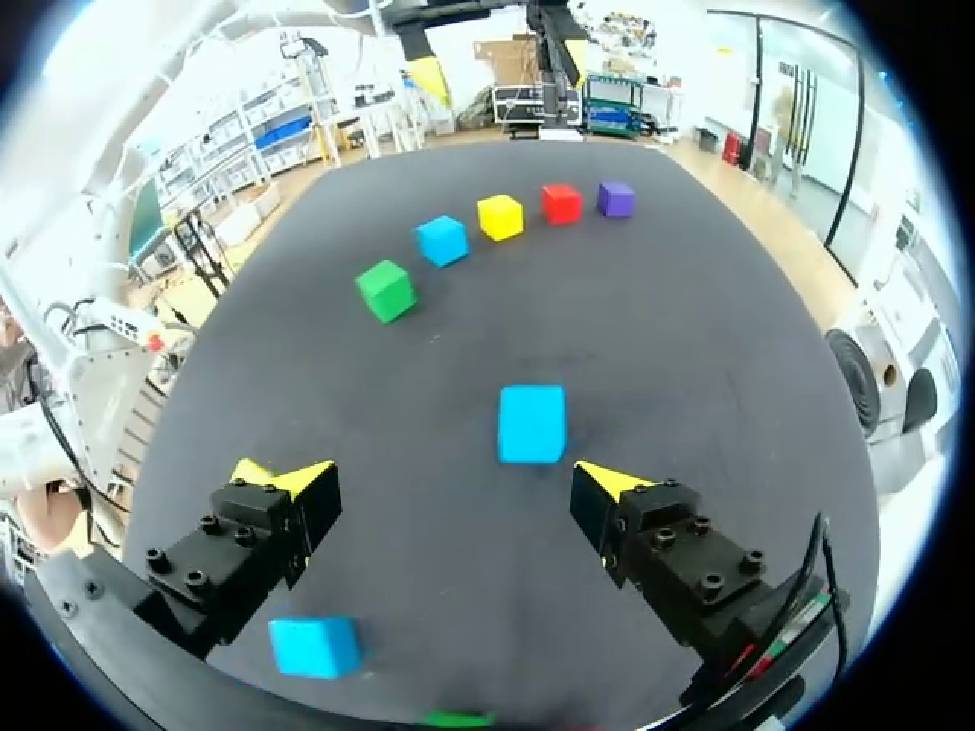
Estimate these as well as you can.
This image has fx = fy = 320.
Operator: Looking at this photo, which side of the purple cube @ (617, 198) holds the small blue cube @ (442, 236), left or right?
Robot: Left
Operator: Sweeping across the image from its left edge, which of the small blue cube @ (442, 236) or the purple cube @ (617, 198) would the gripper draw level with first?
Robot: The small blue cube
